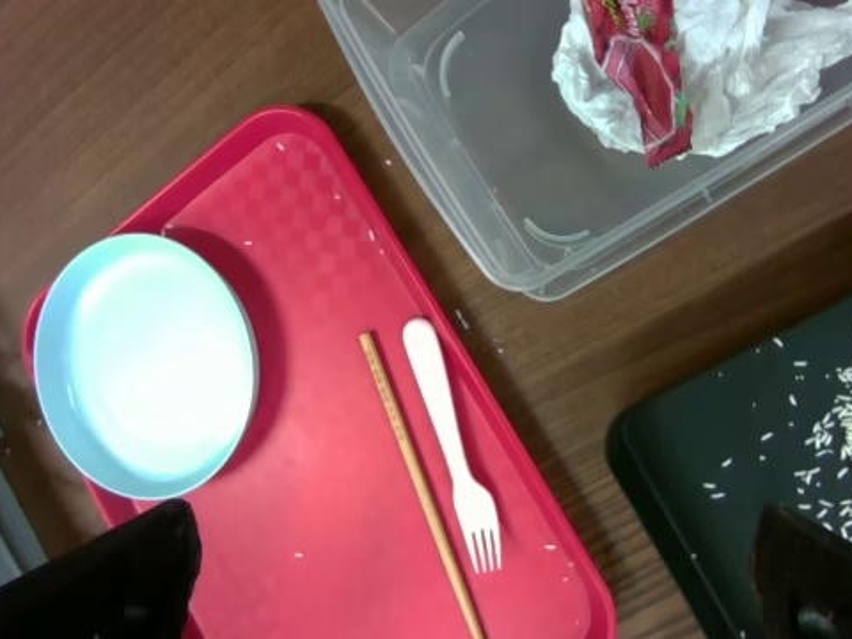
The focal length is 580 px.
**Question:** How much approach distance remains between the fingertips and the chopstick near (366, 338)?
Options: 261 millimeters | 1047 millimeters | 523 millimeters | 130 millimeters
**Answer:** 261 millimeters

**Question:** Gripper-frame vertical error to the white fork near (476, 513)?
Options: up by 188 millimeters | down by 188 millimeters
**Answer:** down by 188 millimeters

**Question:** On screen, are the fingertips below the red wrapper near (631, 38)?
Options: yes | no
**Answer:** yes

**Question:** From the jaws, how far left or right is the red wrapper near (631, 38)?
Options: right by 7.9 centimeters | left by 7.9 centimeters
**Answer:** right by 7.9 centimeters

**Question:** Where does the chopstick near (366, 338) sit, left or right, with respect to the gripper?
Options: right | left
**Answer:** left

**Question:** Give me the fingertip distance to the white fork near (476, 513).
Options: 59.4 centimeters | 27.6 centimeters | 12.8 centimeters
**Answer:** 27.6 centimeters

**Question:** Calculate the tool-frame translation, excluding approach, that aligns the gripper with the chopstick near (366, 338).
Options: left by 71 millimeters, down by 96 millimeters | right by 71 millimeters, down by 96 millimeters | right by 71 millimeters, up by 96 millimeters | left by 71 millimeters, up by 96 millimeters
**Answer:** left by 71 millimeters, down by 96 millimeters

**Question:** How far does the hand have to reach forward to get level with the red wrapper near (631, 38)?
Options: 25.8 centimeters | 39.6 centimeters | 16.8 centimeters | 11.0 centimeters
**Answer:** 25.8 centimeters

